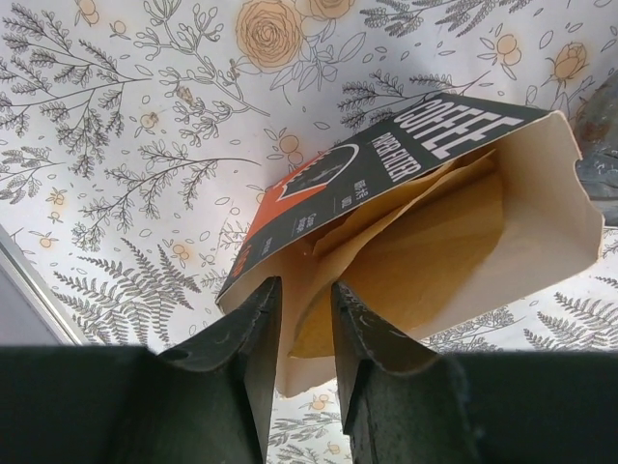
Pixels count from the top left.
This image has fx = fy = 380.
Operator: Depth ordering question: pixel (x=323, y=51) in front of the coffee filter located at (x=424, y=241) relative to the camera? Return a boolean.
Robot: false
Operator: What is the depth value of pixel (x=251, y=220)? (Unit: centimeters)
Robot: about 27.0 cm
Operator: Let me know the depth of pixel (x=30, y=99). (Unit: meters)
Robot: about 0.243 m
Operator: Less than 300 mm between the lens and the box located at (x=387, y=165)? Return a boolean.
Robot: true
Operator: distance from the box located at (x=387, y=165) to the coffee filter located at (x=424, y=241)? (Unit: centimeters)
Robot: about 5.8 cm
